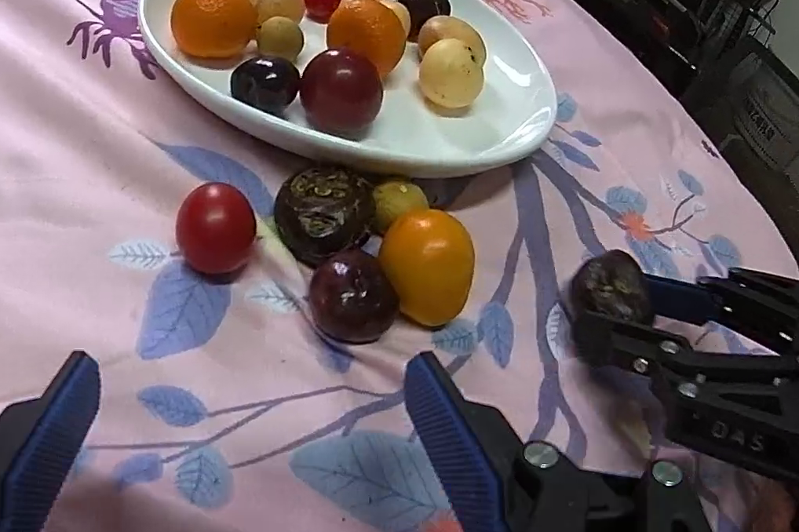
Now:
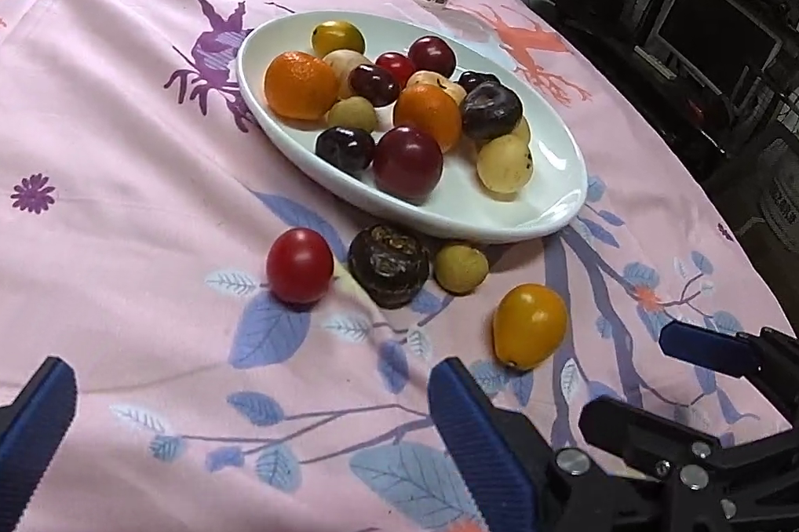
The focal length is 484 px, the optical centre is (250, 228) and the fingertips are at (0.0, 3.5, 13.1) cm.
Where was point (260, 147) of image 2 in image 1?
[170, 94]
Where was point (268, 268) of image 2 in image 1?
[178, 234]
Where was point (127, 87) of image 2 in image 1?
[28, 50]
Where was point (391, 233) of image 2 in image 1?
[322, 176]
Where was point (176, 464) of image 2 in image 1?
[83, 479]
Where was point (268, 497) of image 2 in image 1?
[193, 514]
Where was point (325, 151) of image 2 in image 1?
[240, 89]
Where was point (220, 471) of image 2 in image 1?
[134, 486]
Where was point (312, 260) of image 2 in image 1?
[229, 221]
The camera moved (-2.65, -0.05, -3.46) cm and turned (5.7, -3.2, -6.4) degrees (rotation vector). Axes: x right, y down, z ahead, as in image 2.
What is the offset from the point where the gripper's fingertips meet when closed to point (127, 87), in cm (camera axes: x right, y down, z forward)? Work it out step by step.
Same point in image 1: (28, 50)
Lens distortion: too large to triangulate
Depth by eye ≈ 31.2 cm
Right of the camera ≈ -8.4 cm
Down from the camera ≈ -9.6 cm
Offset = (right, down, depth) − fingertips = (-8.4, -9.6, 31.2) − (0.0, 3.5, 13.1) = (-8.4, -13.1, 18.1) cm
Would closing now pinch that exact spot? no
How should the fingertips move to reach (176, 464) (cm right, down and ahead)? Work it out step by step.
Same point in image 1: (83, 479)
Lens distortion: too large to triangulate
Depth by eye ≈ 15.5 cm
Right of the camera ≈ -2.6 cm
Down from the camera ≈ 8.3 cm
Offset = (right, down, depth) − fingertips = (-2.6, 8.3, 15.5) − (0.0, 3.5, 13.1) = (-2.6, 4.8, 2.4) cm
Would closing now pinch that exact spot? no
